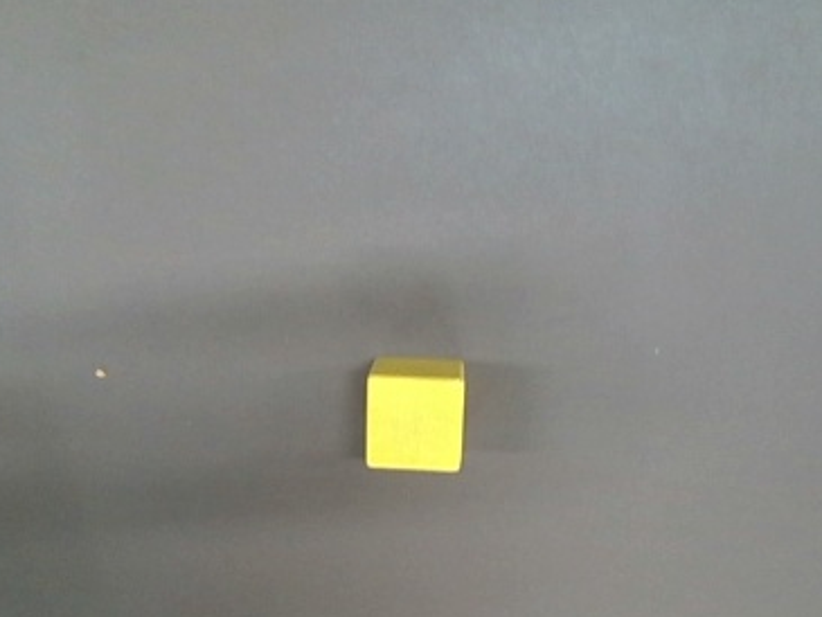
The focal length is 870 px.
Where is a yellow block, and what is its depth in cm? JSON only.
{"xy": [415, 392], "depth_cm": 44.7}
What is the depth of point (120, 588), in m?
0.529
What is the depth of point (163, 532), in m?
0.518
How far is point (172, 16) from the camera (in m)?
0.440
